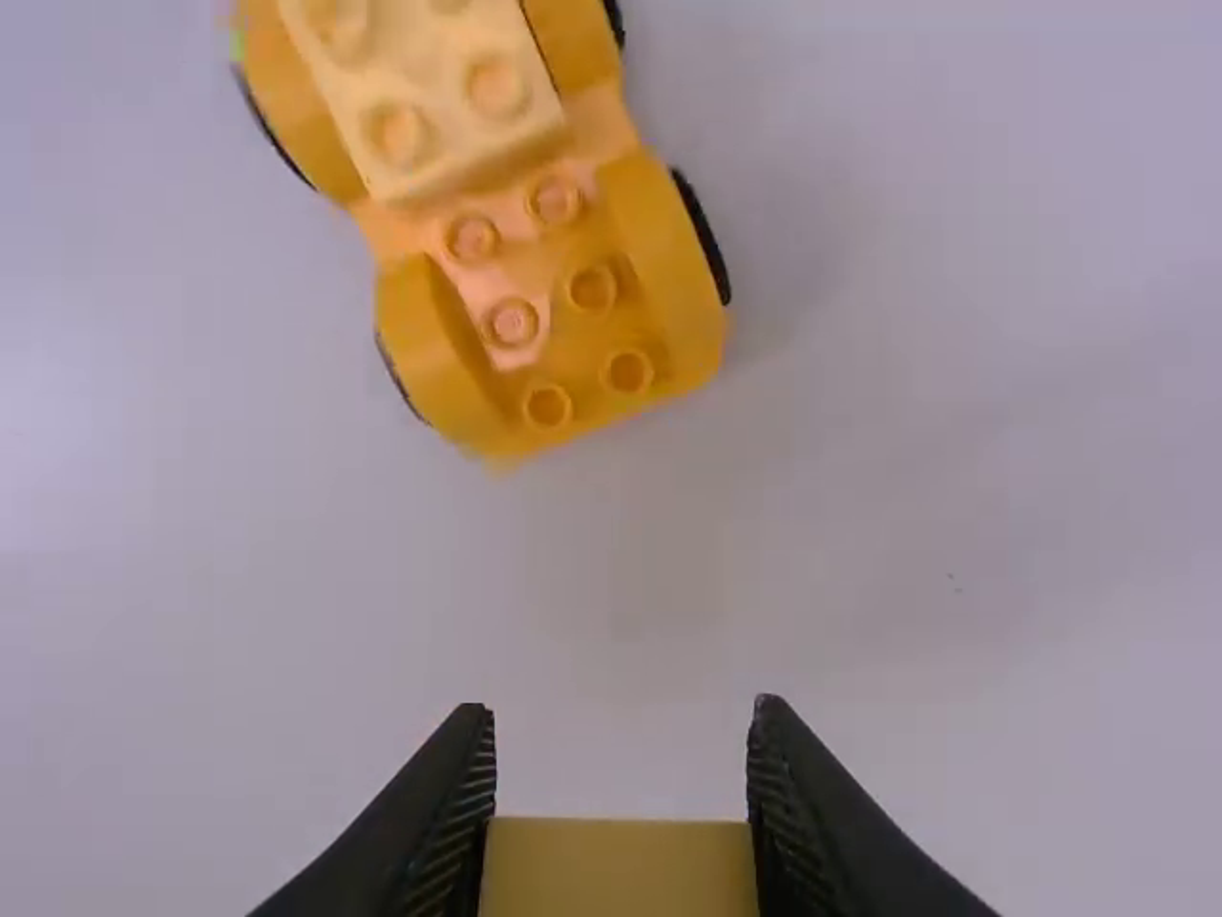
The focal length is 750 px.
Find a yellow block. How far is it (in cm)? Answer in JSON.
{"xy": [617, 870], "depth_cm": 8.4}
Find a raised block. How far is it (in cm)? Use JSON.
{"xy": [424, 86], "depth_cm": 10.2}
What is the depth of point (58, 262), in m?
0.148
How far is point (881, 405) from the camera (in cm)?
15.5
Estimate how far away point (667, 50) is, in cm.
13.6
